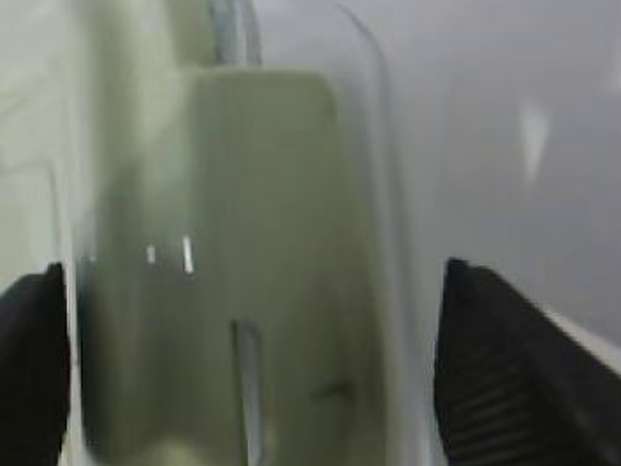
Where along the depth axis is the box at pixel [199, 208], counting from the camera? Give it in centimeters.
10.2 cm from the camera.
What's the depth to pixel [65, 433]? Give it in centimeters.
About 11.9 cm from the camera.
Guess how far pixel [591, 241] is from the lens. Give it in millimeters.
The camera is 131 mm from pixel [591, 241].
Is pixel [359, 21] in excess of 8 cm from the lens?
Yep
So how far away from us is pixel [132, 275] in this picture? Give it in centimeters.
Approximately 10.8 cm.
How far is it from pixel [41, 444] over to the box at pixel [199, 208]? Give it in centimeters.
Straight line: 3.5 cm.
